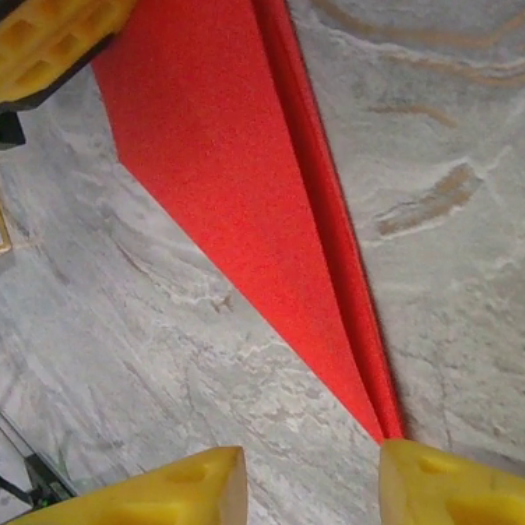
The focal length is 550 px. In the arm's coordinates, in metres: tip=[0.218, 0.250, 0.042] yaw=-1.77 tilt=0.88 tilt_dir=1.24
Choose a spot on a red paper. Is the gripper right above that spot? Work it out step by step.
Red paper: at (204, 80)
Going straight down, the gripper lands at: (419, 405)
Gap right in the picture ≈ -0.064 m
Gap up in the picture ≈ 0.063 m
Picture right, in the arm's axes = (cos(yaw), sin(yaw)) = (cos(-1.77), sin(-1.77)) = (-0.198, -0.980)
Picture up, in the arm's axes = (-sin(yaw), cos(yaw)) = (0.980, -0.198)
Move = gap right × picture right + gap up × picture up = -0.064 × (-0.198, -0.980) + 0.063 × (0.980, -0.198) = (0.074, 0.050) m
Goal = tip + move = (0.218, 0.250) + (0.074, 0.050) = (0.292, 0.300) m
Length of the move = √(0.074² + 0.050²) = 0.089 m
Lined up (within 0.02 m)? 0.089 ≥ 0.02, so no
